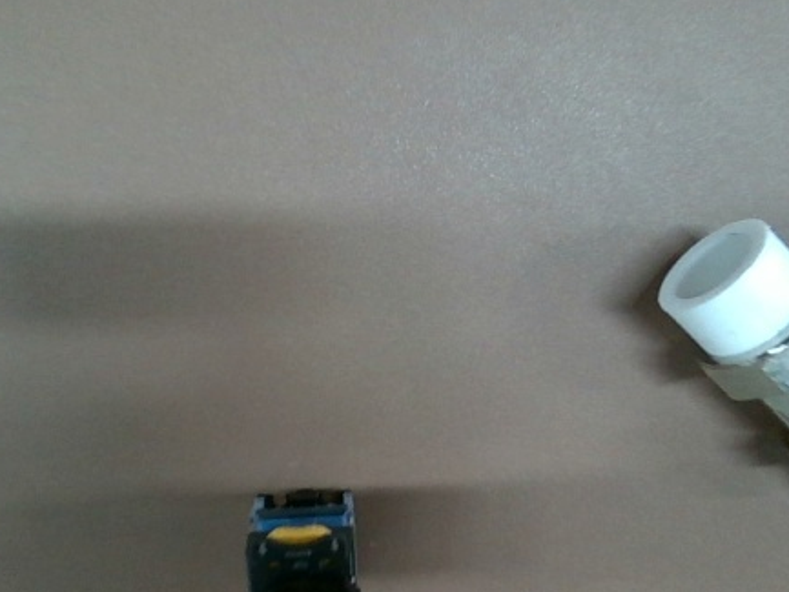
[request] Which direction must the white-capped fitting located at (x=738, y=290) be moved, horizontally, to be centred in the photograph?
[reply] Left.
[request] Looking at this image, is the white-capped fitting narrow enough for a gripper whose fingers open to 6 cm?
[reply] Yes.
